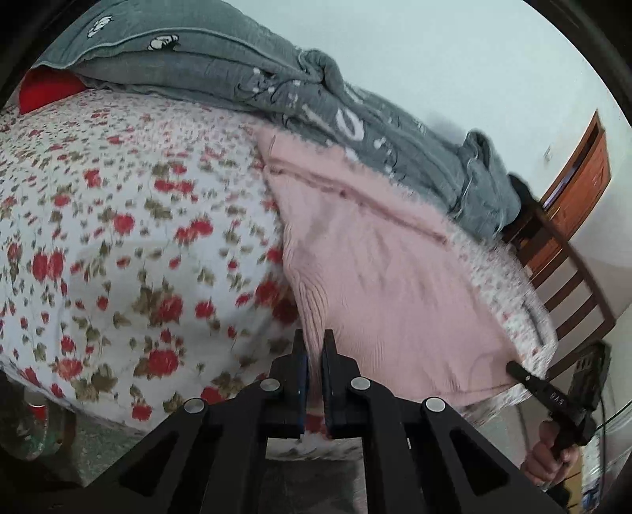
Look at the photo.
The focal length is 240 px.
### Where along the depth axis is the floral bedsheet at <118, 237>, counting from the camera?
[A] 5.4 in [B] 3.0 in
[A]

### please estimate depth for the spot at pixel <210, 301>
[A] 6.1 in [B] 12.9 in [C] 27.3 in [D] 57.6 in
[A]

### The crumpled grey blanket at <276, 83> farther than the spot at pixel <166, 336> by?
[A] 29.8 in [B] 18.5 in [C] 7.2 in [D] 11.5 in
[D]

